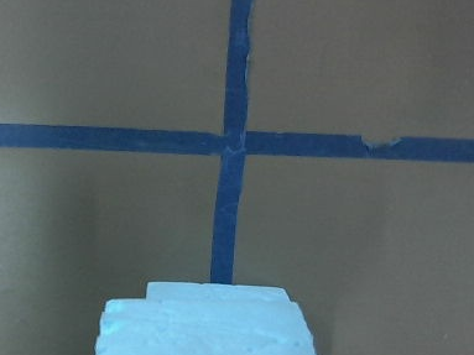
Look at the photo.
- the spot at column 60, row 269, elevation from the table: 0mm
